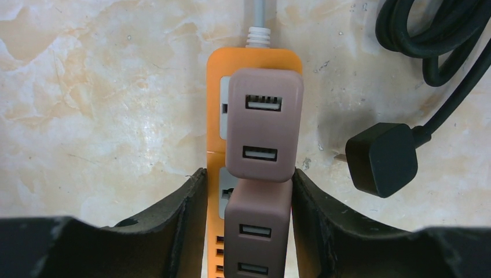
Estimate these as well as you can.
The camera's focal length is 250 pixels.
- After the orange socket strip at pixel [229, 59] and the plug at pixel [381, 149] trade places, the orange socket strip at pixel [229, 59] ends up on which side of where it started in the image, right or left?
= right
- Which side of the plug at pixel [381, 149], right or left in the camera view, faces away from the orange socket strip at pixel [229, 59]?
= right
